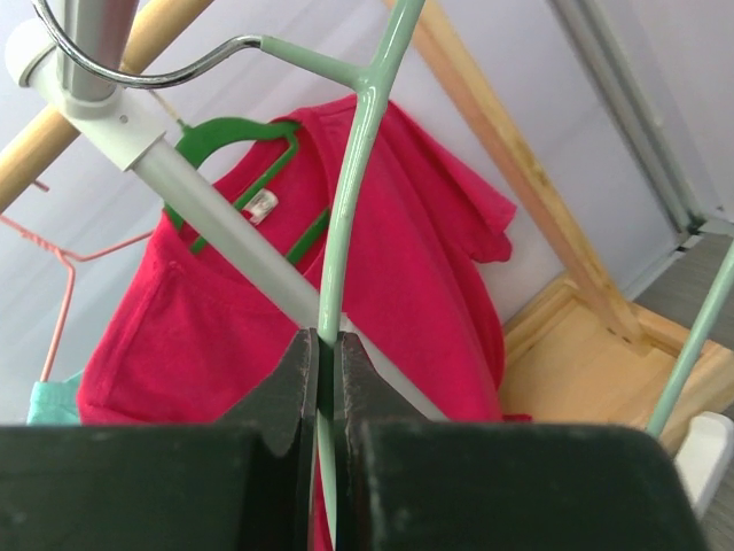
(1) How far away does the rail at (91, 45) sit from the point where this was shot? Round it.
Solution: 15 centimetres
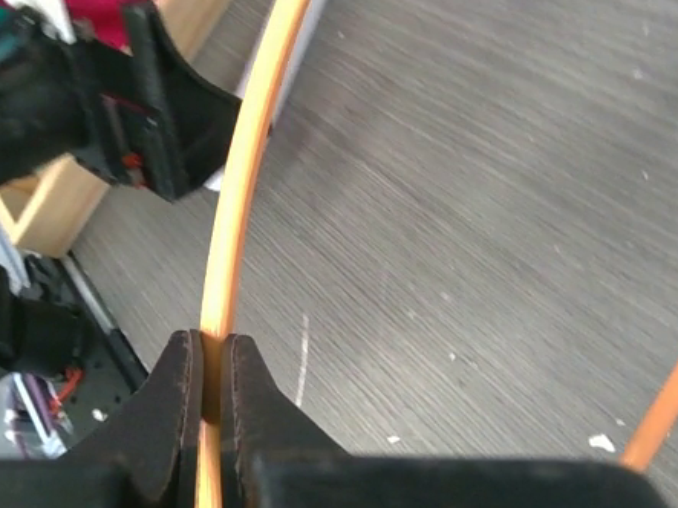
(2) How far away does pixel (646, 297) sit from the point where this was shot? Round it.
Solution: 34 centimetres
